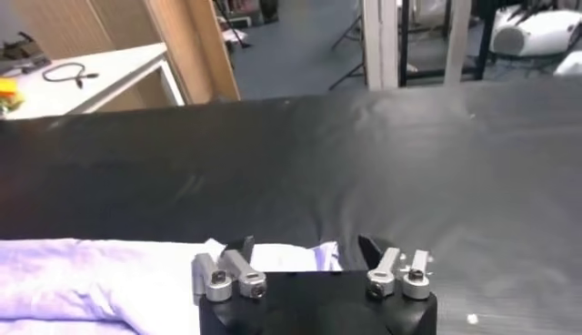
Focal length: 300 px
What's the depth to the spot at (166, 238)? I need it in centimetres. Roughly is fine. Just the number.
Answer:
33
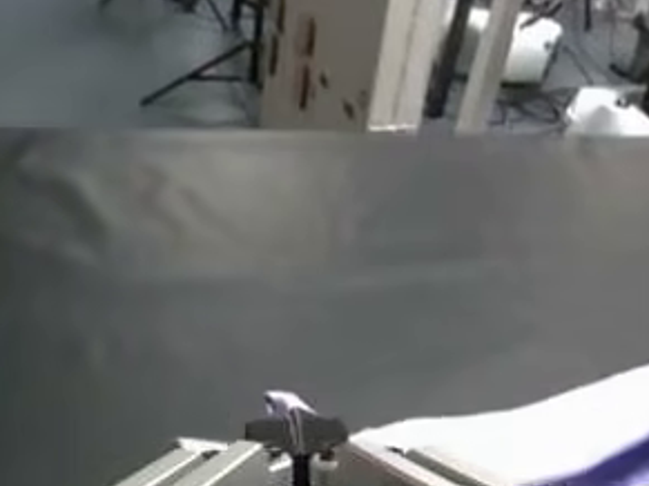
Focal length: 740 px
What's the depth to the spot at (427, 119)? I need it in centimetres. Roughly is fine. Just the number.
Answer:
266
